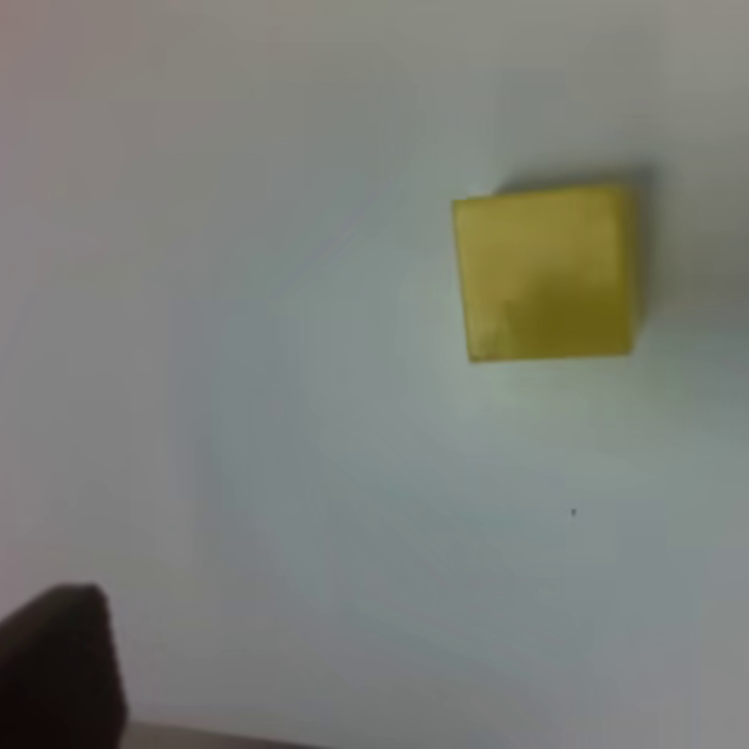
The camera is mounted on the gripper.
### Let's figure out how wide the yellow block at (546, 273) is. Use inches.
1.8 inches

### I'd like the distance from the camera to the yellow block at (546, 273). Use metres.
0.238 metres

